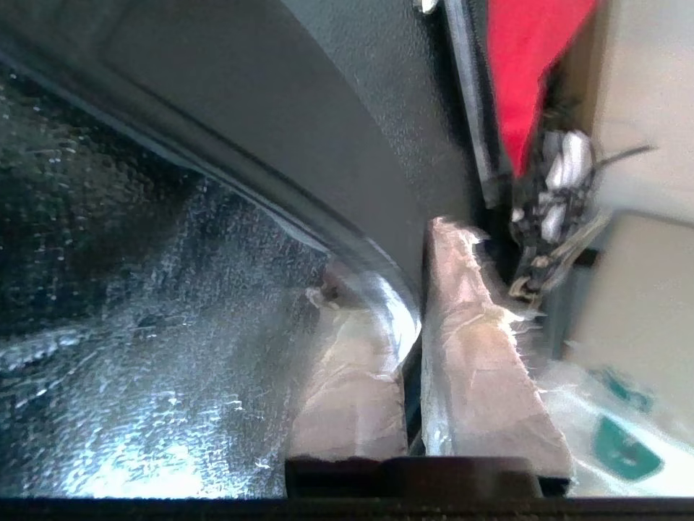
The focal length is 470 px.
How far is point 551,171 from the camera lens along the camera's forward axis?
687 millimetres

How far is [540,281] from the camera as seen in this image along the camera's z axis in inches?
28.03

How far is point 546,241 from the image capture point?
69.6cm

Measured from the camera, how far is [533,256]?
0.670 metres

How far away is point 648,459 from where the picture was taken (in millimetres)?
497
